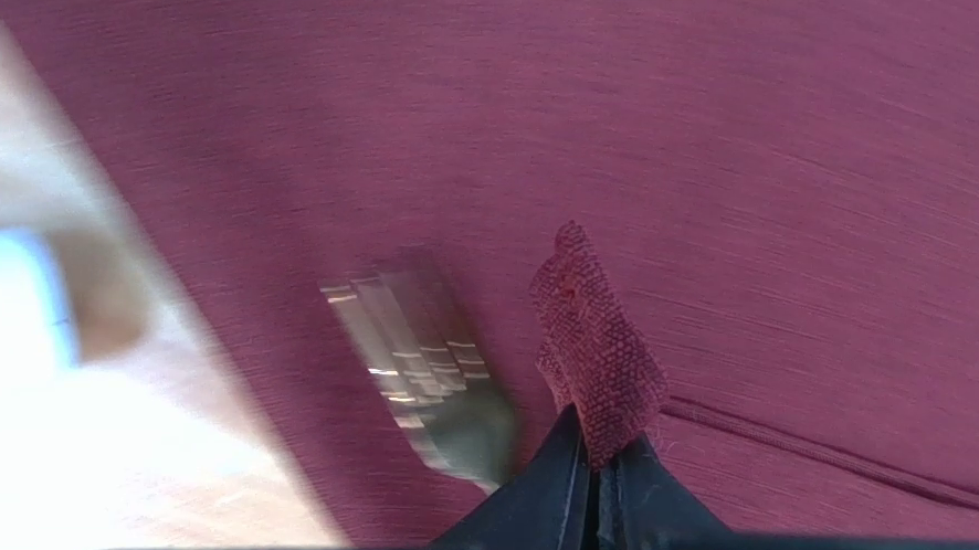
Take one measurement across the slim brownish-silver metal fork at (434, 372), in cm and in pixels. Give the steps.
Real size ≈ 2.4 cm
Edge pixels: (387, 399), (477, 348)
Apparent size = √((477 - 387)² + (399 - 348)²) = 103 px
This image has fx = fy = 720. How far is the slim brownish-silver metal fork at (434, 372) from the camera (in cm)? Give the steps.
Depth = focal length · real size / apparent size = 720 · 2.4 / 103 = 16.8 cm
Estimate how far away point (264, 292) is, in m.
0.153
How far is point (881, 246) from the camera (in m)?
0.196
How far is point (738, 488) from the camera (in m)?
0.196
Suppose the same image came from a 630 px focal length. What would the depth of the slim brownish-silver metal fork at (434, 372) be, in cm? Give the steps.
Depth = focal length · real size / apparent size = 630 · 2.4 / 103 = 14.7 cm
